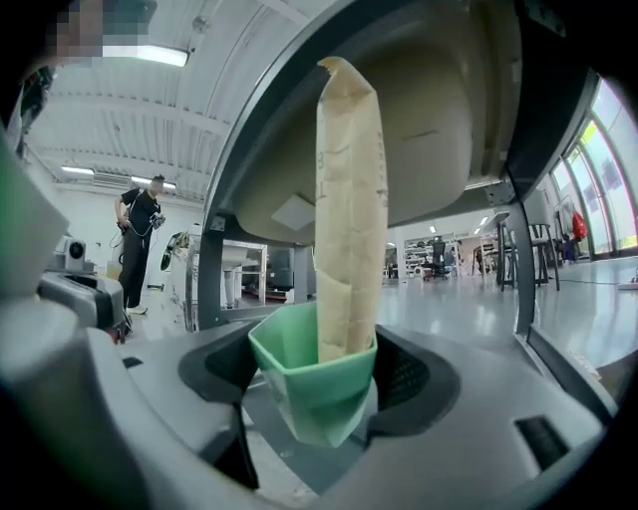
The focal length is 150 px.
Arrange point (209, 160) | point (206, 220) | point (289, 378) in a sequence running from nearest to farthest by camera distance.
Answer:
point (289, 378) < point (206, 220) < point (209, 160)

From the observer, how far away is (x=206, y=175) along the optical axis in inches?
114.89

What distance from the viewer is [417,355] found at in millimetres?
44

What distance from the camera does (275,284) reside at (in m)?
1.337

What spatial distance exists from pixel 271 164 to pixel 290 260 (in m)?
1.196

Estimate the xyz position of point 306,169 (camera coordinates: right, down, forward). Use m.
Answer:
(-0.014, -0.088, 0.149)

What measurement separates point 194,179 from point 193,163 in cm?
44.4

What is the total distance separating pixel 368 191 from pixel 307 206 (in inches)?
6.15

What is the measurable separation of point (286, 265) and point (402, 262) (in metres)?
4.947

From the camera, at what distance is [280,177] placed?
0.540 feet

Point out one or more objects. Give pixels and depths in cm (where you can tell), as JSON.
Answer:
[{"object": "beige roll", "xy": [349, 199], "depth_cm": 4.6}, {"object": "green cup", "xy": [312, 390]}]

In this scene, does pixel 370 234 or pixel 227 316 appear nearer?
pixel 370 234

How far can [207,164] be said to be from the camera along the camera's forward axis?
2.586 m

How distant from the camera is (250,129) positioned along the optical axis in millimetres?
88

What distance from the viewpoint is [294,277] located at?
0.555 metres

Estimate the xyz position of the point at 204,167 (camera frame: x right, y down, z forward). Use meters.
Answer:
(-2.605, -1.924, 2.663)

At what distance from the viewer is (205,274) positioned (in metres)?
0.356

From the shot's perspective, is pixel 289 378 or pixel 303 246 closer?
pixel 289 378
